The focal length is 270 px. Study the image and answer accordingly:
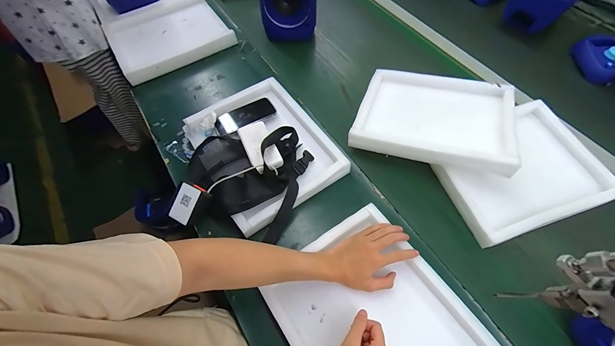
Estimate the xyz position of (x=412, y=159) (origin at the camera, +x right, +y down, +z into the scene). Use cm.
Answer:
(24.2, -3.2, 62.0)

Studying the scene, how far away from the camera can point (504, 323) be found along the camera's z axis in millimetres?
520

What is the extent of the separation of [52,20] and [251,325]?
1119mm

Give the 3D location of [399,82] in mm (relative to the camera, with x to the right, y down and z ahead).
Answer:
(259, -257, 762)

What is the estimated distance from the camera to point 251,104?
733 mm

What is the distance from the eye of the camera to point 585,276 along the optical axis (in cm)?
20.0

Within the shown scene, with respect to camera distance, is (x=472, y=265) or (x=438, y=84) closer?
(x=472, y=265)

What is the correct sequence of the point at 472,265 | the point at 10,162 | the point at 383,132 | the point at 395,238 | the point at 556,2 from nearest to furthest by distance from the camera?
the point at 395,238, the point at 472,265, the point at 383,132, the point at 556,2, the point at 10,162

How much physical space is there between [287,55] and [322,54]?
0.482 feet

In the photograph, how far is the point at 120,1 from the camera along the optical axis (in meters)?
0.996

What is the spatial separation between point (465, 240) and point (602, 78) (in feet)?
2.357

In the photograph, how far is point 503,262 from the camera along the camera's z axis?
0.547 metres

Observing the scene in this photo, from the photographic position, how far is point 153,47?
90.3 cm

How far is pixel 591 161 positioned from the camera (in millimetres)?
658

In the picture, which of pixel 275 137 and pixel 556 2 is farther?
pixel 556 2

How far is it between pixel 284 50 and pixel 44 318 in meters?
0.936

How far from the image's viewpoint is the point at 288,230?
1.970ft

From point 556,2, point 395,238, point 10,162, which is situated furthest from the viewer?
point 10,162

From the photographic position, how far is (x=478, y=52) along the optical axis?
1.163m

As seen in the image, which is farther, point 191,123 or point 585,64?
point 585,64

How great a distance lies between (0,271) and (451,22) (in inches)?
59.13

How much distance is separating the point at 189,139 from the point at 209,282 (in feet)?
1.419

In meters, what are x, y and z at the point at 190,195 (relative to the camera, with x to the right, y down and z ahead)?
(-0.255, 0.049, 0.585)
